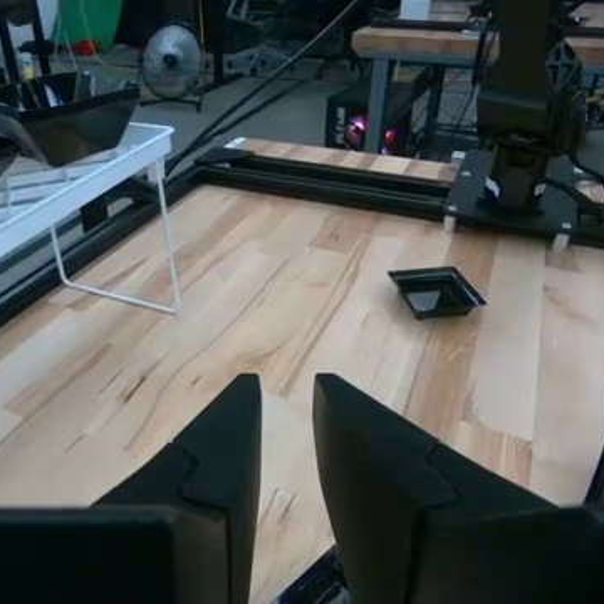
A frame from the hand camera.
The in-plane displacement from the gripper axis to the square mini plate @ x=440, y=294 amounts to 6.2 in to the right and 3.6 in down.
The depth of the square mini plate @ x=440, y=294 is 18.1 in.
